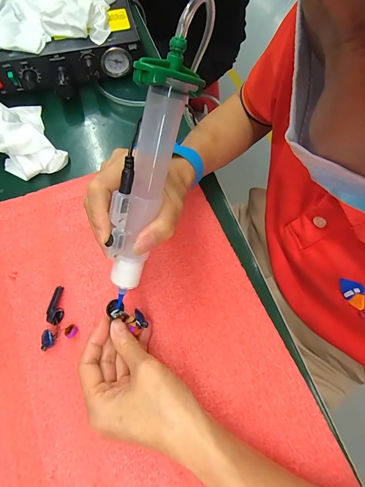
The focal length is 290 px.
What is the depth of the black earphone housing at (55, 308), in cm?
28.4
